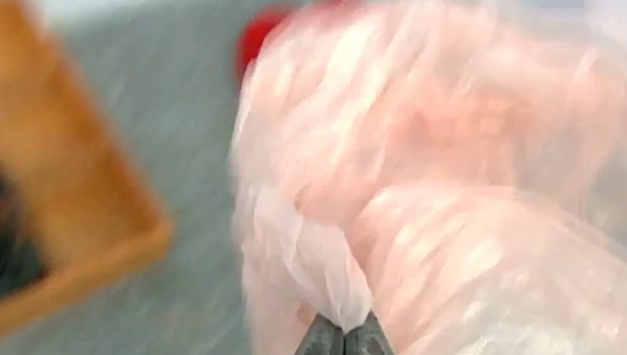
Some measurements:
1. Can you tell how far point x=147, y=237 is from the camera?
about 516 millimeters
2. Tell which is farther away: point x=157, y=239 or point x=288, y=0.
point x=288, y=0
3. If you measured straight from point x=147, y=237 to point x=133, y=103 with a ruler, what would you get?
about 165 millimeters
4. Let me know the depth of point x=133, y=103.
about 634 millimeters
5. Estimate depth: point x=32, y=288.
about 477 millimeters
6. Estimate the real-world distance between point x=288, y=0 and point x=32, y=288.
about 411 millimeters
